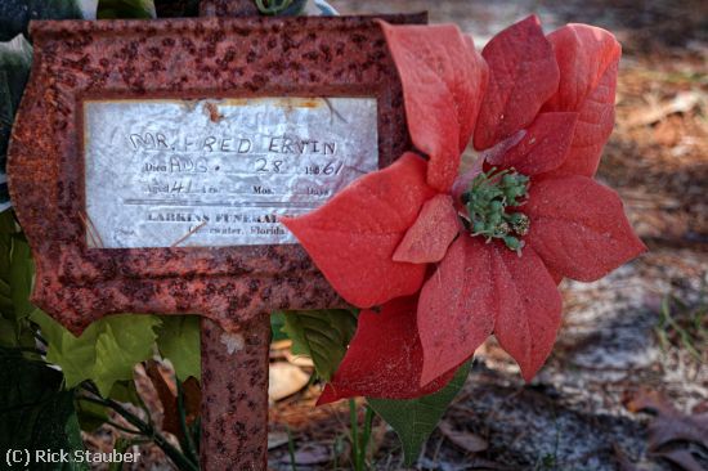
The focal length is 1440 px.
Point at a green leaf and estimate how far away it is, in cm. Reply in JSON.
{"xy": [99, 348], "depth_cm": 63.1}
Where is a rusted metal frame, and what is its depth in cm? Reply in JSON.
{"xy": [179, 75], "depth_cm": 58.2}
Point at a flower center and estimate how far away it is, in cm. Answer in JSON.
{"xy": [498, 206], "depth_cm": 59.5}
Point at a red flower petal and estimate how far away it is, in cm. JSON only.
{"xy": [438, 92], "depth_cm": 56.5}
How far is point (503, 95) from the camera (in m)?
0.601
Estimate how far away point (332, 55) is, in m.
0.587
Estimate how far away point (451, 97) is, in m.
0.570
